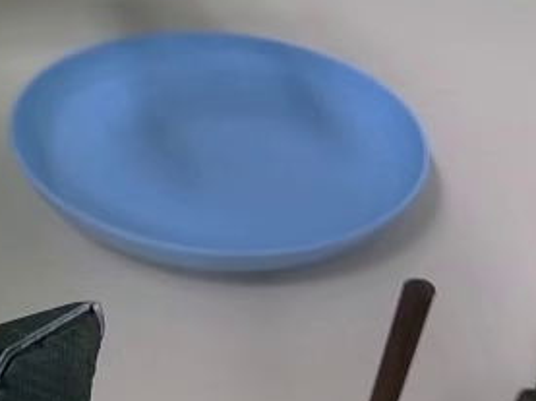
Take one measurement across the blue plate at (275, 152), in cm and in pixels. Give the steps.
Physical size ≈ 18.4 cm
Endpoints: (16, 152), (426, 152)
Apparent size = 426 − 16 = 410 px
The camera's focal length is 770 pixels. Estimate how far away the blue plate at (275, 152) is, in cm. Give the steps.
Depth = focal length × physical size / apparent size = 770 × 18.4 / 410 = 34.6 cm
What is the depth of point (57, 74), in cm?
37.2
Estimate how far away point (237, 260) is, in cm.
29.0
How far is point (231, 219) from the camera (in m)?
0.321
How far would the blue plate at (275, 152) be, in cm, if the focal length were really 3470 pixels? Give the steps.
Depth = focal length × physical size / apparent size = 3470 × 18.4 / 410 = 155.7 cm
